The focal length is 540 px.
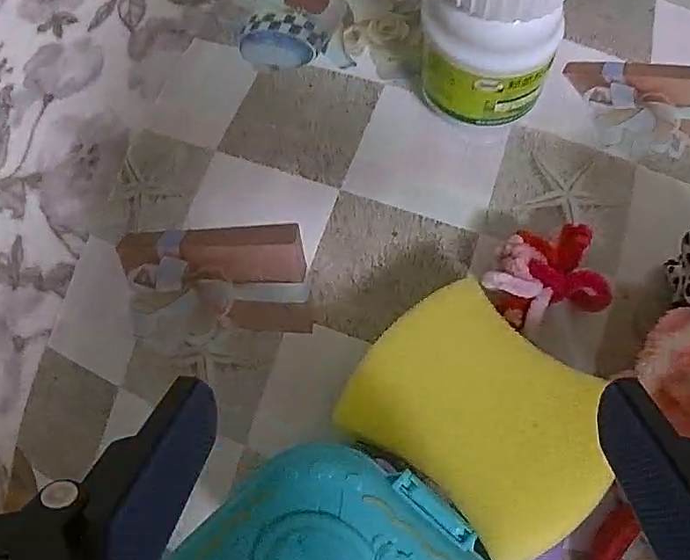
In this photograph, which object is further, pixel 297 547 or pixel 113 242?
pixel 113 242

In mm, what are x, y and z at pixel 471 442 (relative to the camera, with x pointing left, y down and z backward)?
(-41, 55, -171)

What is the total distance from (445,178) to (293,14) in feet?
0.43

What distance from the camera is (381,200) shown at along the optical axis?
0.24 meters

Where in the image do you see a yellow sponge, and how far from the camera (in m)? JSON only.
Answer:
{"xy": [477, 426], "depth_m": 0.173}

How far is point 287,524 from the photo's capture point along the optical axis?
0.13m

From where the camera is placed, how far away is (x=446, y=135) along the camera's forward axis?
0.819ft

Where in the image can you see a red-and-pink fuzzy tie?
[547, 272]

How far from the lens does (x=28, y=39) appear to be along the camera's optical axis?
301 millimetres

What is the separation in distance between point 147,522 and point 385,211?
0.18 meters

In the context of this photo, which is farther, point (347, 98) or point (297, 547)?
point (347, 98)

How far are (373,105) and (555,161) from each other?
9.4 centimetres

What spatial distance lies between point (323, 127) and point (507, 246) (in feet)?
0.35

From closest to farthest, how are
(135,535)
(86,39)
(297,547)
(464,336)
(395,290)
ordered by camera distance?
(135,535)
(297,547)
(464,336)
(395,290)
(86,39)

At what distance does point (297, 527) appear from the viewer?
0.13m

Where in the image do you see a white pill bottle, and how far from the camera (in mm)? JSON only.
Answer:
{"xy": [495, 13], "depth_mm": 162}

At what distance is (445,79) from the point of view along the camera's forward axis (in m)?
0.21

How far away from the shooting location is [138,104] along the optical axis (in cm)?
27.4

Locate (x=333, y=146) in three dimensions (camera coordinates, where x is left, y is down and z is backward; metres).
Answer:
(0.006, -0.064, -0.254)

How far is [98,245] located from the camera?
0.26 m
